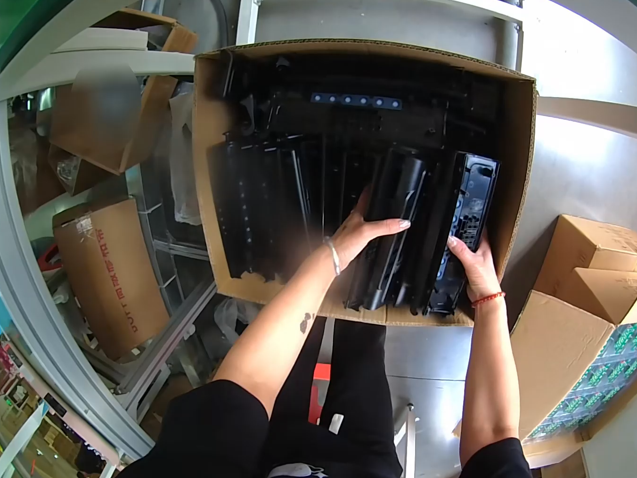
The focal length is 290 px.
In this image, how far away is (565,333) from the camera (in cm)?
44.9

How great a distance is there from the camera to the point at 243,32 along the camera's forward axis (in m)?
0.634

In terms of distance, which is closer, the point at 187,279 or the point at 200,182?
the point at 200,182

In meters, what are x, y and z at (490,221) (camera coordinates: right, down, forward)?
(0.274, -0.028, 0.406)

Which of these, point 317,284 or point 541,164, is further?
point 541,164

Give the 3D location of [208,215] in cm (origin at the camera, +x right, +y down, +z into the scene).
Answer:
(-18.1, -3.9, 45.3)

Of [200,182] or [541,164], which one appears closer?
[200,182]

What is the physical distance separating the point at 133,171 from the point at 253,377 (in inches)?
34.54

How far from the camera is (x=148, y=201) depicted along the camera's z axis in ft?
2.885

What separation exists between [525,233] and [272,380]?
0.924 m

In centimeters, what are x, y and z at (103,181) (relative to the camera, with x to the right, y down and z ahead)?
(-88.6, -23.5, 93.0)

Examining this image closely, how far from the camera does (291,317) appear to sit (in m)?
0.329

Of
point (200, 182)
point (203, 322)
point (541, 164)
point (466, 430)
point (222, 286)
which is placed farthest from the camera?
point (203, 322)

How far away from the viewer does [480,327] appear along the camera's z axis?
0.353m

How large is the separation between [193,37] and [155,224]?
642mm

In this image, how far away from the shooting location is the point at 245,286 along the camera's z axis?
514mm

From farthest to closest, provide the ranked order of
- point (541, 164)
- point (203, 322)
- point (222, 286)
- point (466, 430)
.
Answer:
point (203, 322) > point (541, 164) > point (222, 286) > point (466, 430)

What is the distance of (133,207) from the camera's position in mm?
807

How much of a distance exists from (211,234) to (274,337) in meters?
0.232

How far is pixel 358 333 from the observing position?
1.935 feet

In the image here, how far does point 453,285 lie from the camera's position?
16.42 inches

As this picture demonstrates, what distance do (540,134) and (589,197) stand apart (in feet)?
1.023

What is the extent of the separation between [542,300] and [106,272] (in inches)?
48.10
